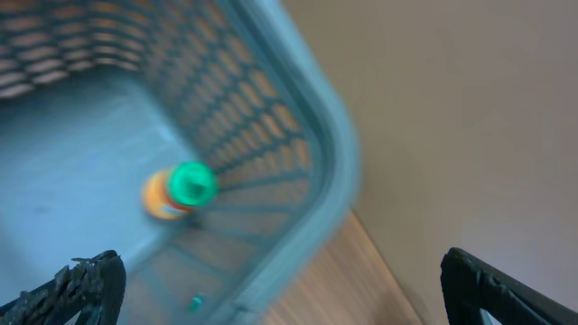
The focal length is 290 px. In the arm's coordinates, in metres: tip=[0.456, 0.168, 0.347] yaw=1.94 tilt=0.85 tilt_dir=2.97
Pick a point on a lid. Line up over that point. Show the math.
Lid: at (193, 186)
Spot straight below the gripper: (155, 241)
Offset right in the image ~ 0.020 m
Offset up in the image ~ 0.059 m
Image right, in the arm's axes = (cos(yaw), sin(yaw)) = (cos(1.94), sin(1.94)) = (-0.361, 0.933)
Image up, in the arm's axes = (-sin(yaw), cos(yaw)) = (-0.933, -0.361)
Move = offset right * image right + offset up * image up = 0.020 * (-0.361, 0.933) + 0.059 * (-0.933, -0.361) = (-0.062, -0.003) m
Target = tip + move = (0.456, 0.168) + (-0.062, -0.003) = (0.394, 0.165) m
Distance to move = sqrt((-0.062)**2 + (-0.003)**2) = 0.062 m
Lined up to begin with (within 0.02 m)? 0.062 >= 0.02, so no
